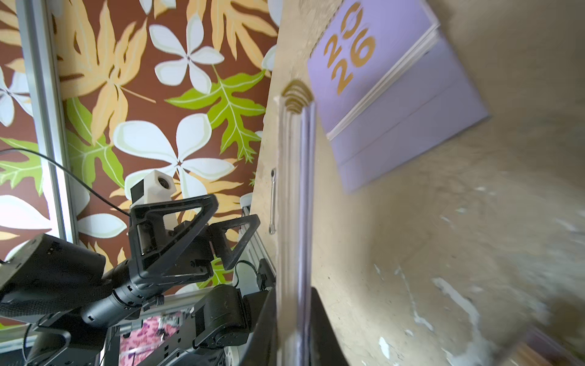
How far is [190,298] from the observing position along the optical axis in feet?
2.203

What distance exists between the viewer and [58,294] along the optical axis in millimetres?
183

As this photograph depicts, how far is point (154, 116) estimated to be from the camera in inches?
18.61

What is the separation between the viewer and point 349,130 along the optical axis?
257mm

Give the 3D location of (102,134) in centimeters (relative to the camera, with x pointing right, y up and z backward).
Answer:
(-40.8, 9.6, -44.2)

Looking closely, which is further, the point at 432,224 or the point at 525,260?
the point at 432,224

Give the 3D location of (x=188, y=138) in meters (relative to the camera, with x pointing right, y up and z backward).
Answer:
(-0.262, 0.104, -0.522)

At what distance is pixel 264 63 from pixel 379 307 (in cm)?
55.1

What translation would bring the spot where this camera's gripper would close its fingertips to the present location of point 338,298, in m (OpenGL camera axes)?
(0.063, -0.094, -0.179)

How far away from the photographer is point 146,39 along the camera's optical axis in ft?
1.375

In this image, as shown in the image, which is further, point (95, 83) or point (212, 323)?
point (95, 83)

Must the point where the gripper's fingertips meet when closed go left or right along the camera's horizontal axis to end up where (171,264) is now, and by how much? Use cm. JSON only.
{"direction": "left", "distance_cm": 10.5}

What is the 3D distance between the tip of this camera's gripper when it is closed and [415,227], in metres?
0.152

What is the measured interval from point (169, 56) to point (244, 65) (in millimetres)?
166

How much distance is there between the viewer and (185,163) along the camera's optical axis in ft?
1.776

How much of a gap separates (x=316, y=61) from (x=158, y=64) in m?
0.358

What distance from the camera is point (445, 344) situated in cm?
16.9

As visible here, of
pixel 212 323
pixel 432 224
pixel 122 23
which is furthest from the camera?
pixel 122 23

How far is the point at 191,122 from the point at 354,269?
481 mm

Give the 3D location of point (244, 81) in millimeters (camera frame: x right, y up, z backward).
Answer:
(-121, 245, -533)

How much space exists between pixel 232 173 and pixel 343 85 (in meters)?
0.438

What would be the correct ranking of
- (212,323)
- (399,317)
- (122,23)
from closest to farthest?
(399,317) → (212,323) → (122,23)

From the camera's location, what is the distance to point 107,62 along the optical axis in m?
0.405

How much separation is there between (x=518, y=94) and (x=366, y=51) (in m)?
0.138

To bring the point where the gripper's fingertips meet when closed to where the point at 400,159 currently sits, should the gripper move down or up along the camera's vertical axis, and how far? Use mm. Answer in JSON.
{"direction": "up", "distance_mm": 72}

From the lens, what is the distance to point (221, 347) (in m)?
0.356

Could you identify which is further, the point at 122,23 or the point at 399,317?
the point at 122,23
